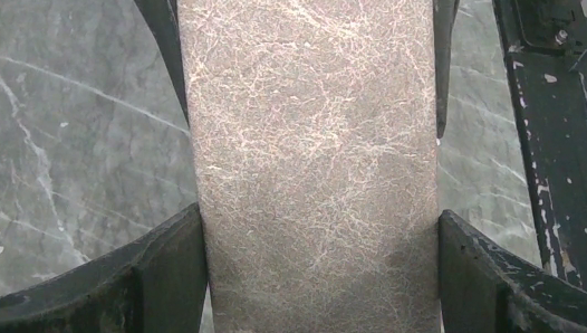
### Estimate, in the real 3D scene, the distance from the spot at (x=367, y=277) to the spot at (x=455, y=86). No need to be exact.
Approx. 0.31 meters.

### Estimate, in the real 3D scene, the distance from the spot at (x=338, y=82) to the spot at (x=382, y=326). No need to be exact.
Approx. 0.07 meters.

### Estimate, in the real 3D scene, the distance from the spot at (x=517, y=133) to the spot at (x=395, y=105). No need to be exact.
Approx. 0.30 meters.

### quick q: the spot at (x=367, y=277) farther from cam than the spot at (x=131, y=229)? Answer yes or no.
No.

### What depth does the camera see the spot at (x=517, y=133) at? No need to be exact.
Approx. 0.38 meters.

### How far back from the lens is the spot at (x=382, y=326)? No need to be exact.
Approx. 0.13 meters.

